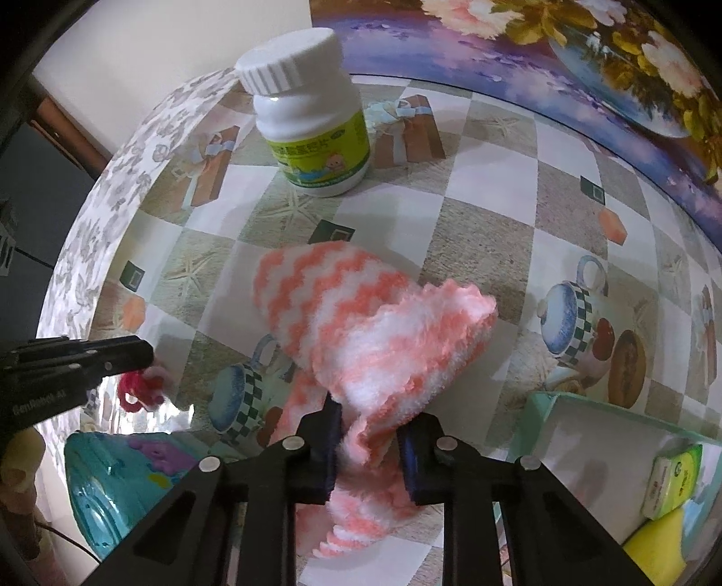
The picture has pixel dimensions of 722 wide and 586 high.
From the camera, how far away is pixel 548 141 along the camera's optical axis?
15.8cm

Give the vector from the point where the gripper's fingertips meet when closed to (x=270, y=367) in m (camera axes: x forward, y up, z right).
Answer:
(0.018, 0.008, -0.054)

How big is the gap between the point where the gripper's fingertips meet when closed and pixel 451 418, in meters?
0.045

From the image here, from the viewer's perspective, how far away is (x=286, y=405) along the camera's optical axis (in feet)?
0.449

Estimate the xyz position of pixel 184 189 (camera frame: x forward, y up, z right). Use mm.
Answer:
(185, 111, -157)

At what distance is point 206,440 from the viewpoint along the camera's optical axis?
0.142m

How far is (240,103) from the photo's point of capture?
0.200 metres

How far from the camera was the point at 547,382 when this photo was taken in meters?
0.125

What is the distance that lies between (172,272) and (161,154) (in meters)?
0.203

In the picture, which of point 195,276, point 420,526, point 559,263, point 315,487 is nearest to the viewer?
point 315,487

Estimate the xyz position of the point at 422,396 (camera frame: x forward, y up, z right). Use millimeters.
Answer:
(88, -26, 19)

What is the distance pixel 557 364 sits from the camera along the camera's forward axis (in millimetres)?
126

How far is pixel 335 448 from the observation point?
8.1 centimetres

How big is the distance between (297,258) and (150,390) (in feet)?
0.449

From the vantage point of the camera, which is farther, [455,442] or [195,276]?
[195,276]

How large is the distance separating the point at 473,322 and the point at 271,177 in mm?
175

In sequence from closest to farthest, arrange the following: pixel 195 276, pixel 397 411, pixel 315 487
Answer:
pixel 315 487, pixel 397 411, pixel 195 276

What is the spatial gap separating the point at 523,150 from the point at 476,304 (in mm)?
159

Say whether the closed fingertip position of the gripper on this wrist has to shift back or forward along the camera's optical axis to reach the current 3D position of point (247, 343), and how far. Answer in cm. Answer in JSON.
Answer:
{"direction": "forward", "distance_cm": 2.3}

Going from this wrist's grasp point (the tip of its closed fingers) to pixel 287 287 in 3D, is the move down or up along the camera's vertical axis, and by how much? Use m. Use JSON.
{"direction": "up", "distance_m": 0.051}

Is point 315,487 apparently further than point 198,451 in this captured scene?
No

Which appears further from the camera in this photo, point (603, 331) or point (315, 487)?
point (603, 331)

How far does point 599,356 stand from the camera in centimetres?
12.1

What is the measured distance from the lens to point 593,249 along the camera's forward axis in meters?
0.135

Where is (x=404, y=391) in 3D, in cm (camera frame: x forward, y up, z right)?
(8.7, -2.4, 1.3)

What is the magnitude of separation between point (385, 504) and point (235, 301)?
14.0 cm

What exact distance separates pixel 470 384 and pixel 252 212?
0.580 ft
